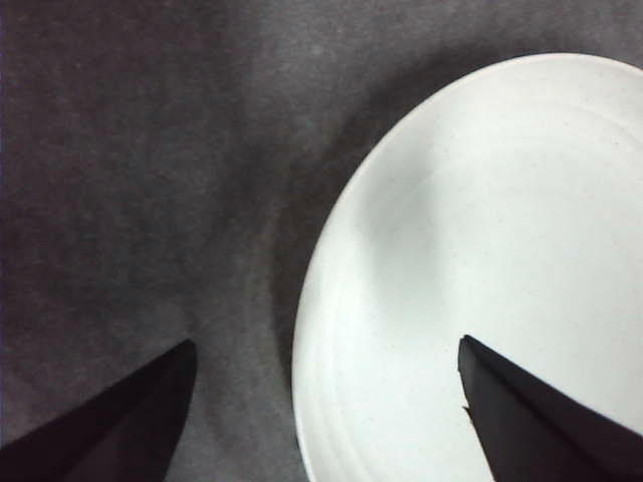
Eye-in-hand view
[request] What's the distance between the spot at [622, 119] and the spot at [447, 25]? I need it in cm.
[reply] Approximately 7.4 cm.
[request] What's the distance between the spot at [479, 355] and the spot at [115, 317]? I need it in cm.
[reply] Approximately 10.8 cm.
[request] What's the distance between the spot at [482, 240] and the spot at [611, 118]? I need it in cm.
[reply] Approximately 6.5 cm.
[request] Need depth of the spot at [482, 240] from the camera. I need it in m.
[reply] Looks like 0.173 m.
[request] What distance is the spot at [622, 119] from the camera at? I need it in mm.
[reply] About 171 mm from the camera.
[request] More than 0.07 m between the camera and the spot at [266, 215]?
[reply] yes
